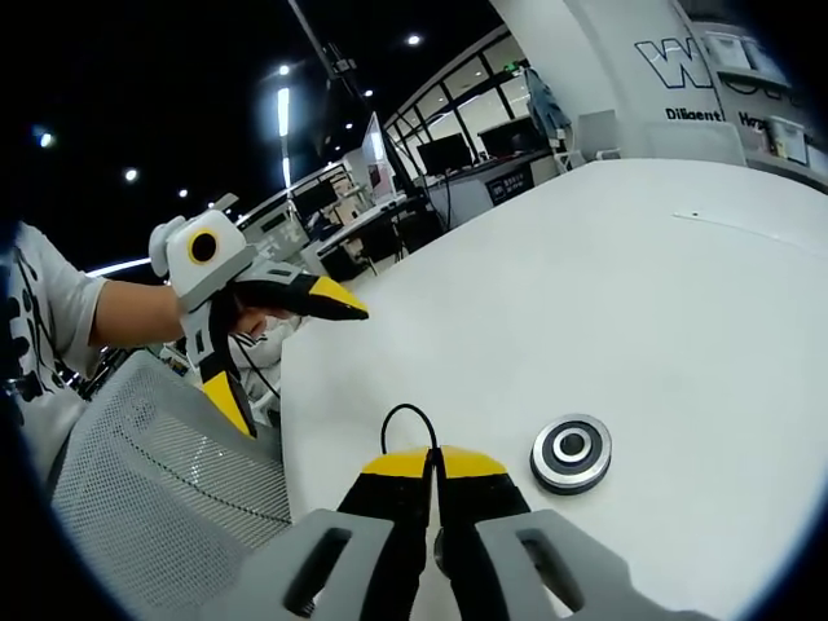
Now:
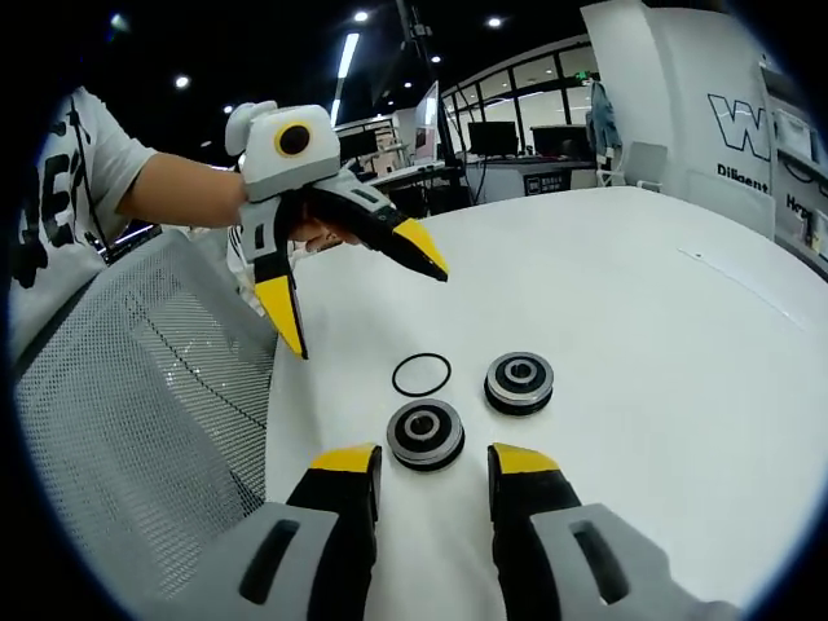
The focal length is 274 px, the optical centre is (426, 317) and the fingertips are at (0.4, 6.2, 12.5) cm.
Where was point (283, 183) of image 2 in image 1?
[209, 287]
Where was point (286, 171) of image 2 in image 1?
[207, 276]
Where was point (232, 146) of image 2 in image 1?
[158, 268]
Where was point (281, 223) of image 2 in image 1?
[215, 323]
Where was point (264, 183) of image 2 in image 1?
[193, 292]
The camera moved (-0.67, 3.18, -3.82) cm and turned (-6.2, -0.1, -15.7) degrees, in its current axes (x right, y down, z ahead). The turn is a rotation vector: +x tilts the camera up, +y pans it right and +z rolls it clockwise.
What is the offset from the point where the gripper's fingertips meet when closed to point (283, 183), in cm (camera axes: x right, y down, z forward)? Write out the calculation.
In image 1: (209, 287)
Lens distortion: too large to triangulate
Depth: about 16.4 cm
Right of the camera: about -10.5 cm
Down from the camera: about -9.9 cm
From the fingertips = (right, down, depth) - fingertips = (-10.5, -9.9, 16.4) - (0.4, 6.2, 12.5) = (-10.9, -16.1, 3.9) cm
Between the fingers? no
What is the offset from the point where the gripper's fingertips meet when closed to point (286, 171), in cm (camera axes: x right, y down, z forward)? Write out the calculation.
In image 1: (207, 276)
Lens distortion: too large to triangulate
Depth: about 15.7 cm
Right of the camera: about -10.0 cm
Down from the camera: about -10.4 cm
From the fingertips = (right, down, depth) - fingertips = (-10.0, -10.4, 15.7) - (0.4, 6.2, 12.5) = (-10.4, -16.6, 3.2) cm
Between the fingers? no
